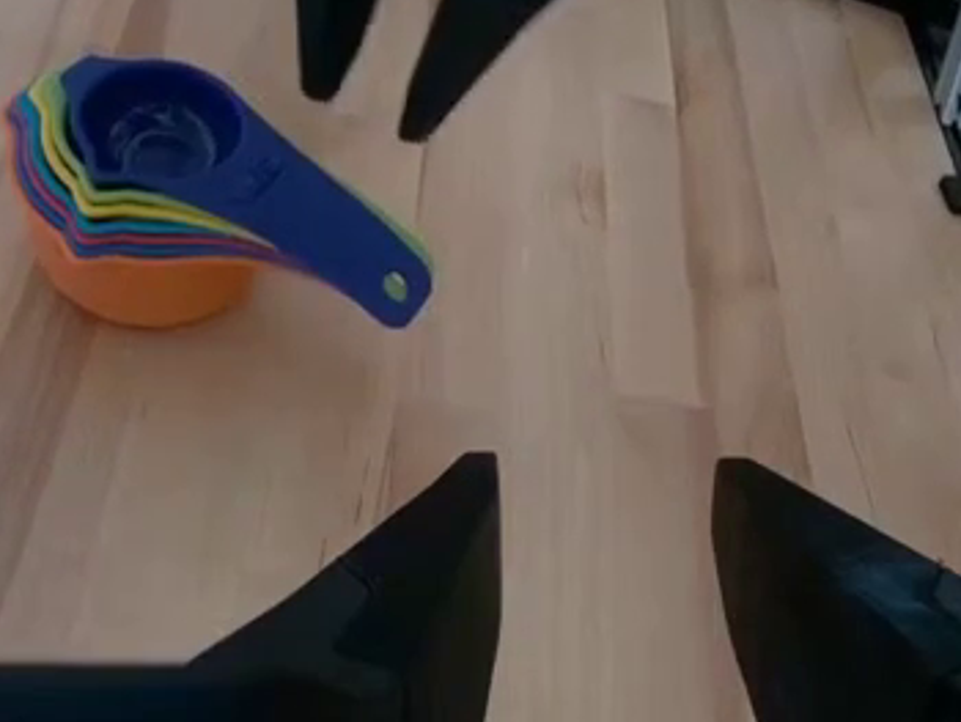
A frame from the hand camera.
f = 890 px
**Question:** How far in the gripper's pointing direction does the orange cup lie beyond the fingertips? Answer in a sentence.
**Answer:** The remaining forward travel before the fingers are even with the orange cup is 0.194 meters.

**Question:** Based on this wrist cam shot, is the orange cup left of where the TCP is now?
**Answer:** Yes.

